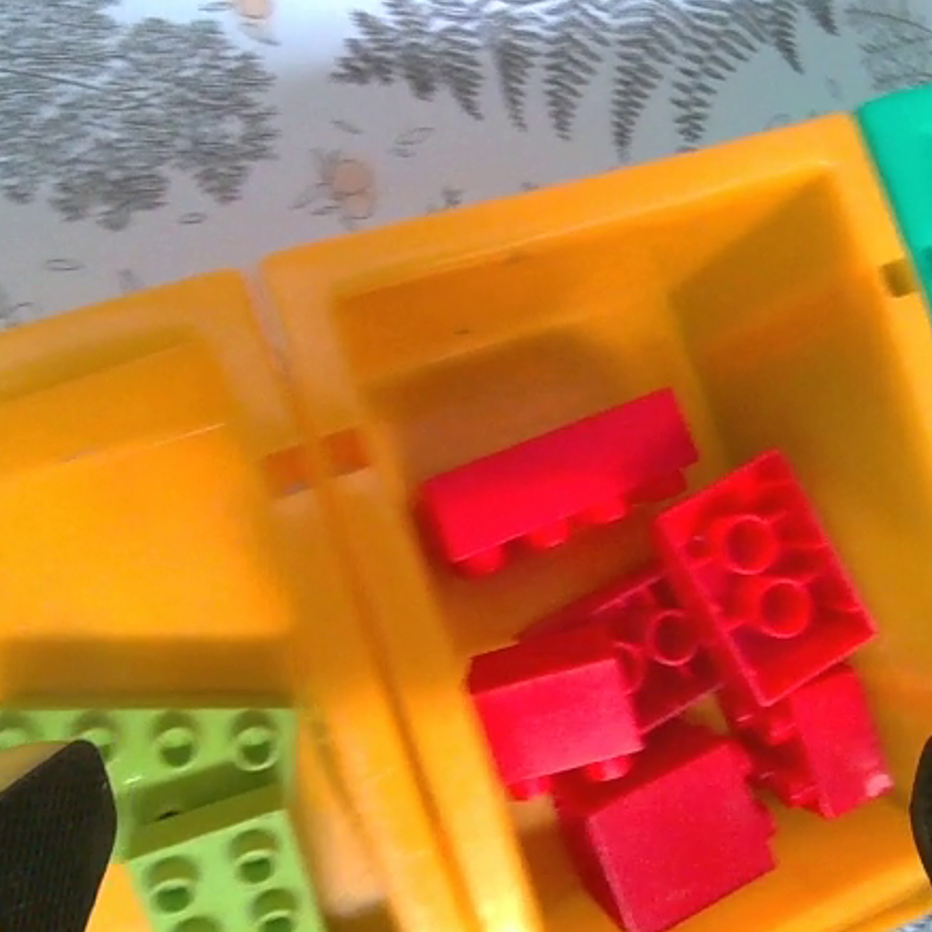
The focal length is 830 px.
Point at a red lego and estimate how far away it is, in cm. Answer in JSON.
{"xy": [575, 477], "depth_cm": 18.7}
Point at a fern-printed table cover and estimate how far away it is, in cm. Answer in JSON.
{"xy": [45, 137], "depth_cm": 20.3}
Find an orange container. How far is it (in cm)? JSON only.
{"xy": [735, 275], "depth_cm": 19.8}
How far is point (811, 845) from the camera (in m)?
0.193
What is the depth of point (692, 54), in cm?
24.5
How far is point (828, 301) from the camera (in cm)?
17.1
